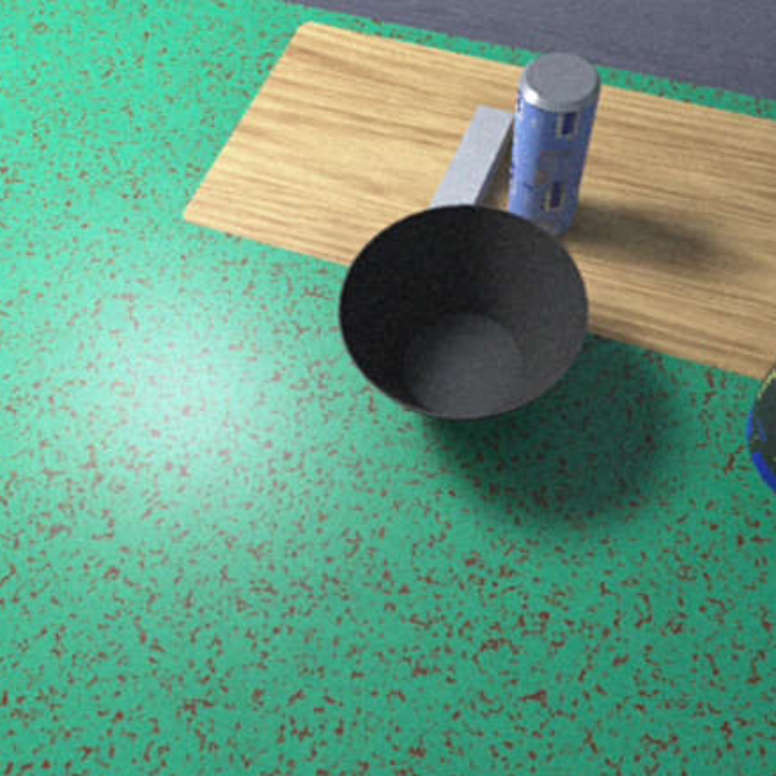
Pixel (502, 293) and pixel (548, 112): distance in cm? around 12.6 cm
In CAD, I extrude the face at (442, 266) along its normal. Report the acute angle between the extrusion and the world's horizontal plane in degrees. around 24°
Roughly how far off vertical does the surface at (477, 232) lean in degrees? around 20°
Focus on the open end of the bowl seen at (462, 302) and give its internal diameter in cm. around 15.4 cm
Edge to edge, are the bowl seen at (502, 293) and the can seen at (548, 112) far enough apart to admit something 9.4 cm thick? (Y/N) N
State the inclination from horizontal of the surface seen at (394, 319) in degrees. around 65°
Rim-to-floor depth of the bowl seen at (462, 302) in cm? around 8.2 cm
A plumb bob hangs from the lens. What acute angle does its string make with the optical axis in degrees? around 26°
